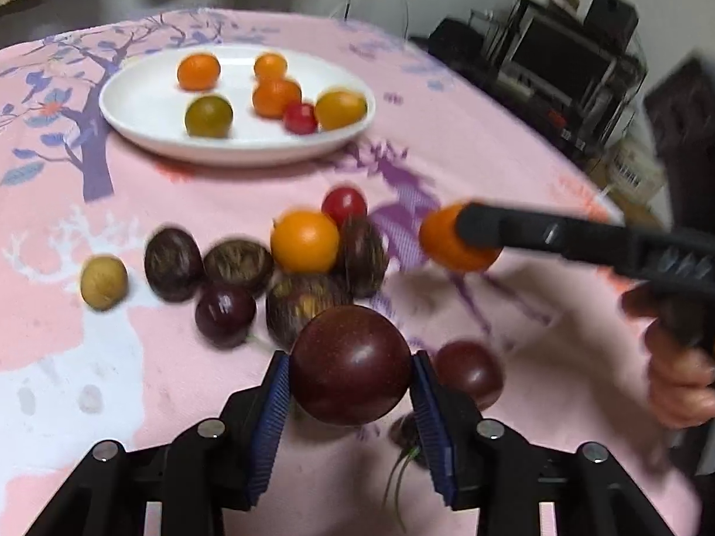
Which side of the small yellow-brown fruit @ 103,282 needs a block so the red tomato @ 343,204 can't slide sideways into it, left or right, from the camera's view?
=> right
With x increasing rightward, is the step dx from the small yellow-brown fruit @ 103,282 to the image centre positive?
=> yes
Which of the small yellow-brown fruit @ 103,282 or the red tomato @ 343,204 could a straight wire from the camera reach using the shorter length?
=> the small yellow-brown fruit
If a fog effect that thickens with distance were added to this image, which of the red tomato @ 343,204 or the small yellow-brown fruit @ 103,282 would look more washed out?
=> the red tomato
